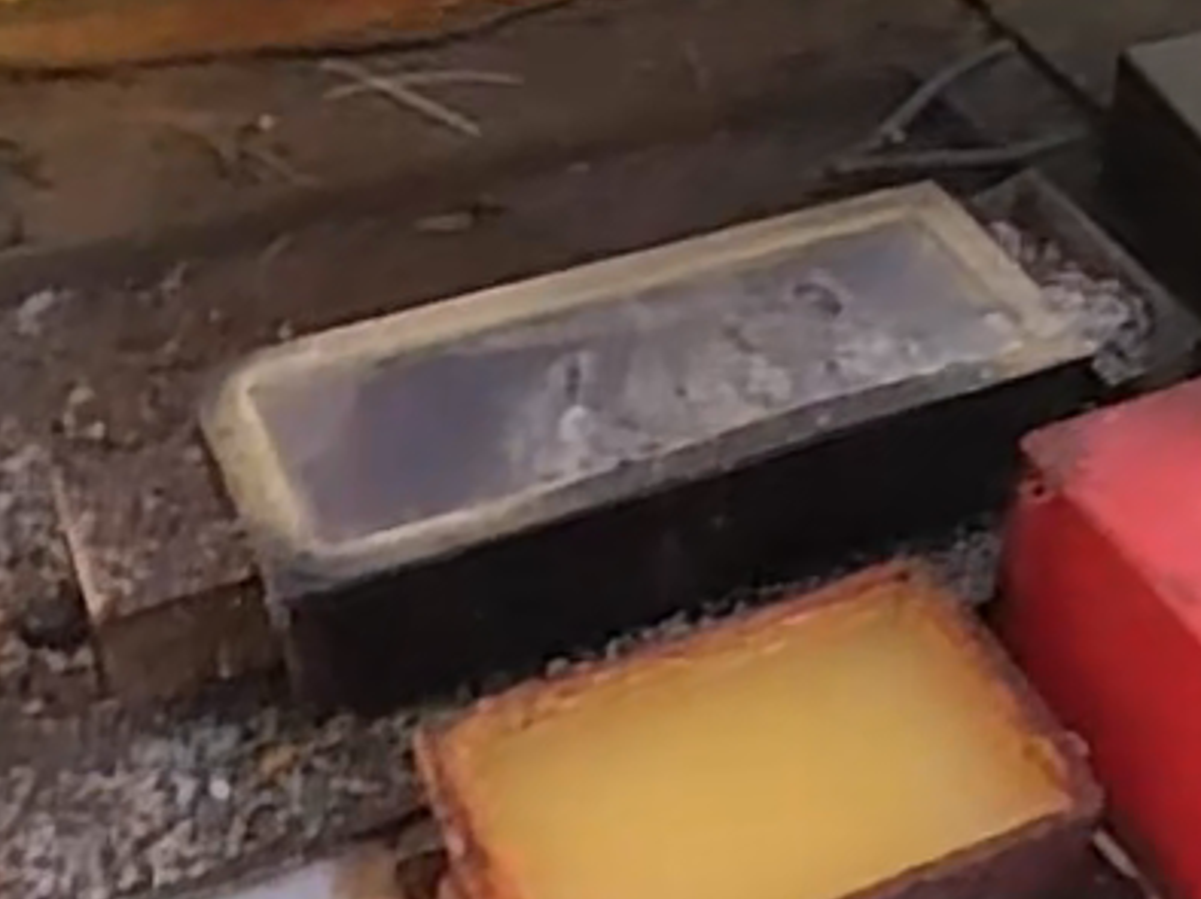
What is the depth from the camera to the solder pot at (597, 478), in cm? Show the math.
Edges: (254, 557), (1053, 304)
Actual size across the line of sight ≈ 35.2 cm
Size in pixels = sqrt((1053 - 254)^2 + (557 - 304)^2) = 838 px
Focal length ≈ 1870 px
Distance = focal length * actual size / size in pixels = 1870 * 35.2 / 838 = 78.5 cm
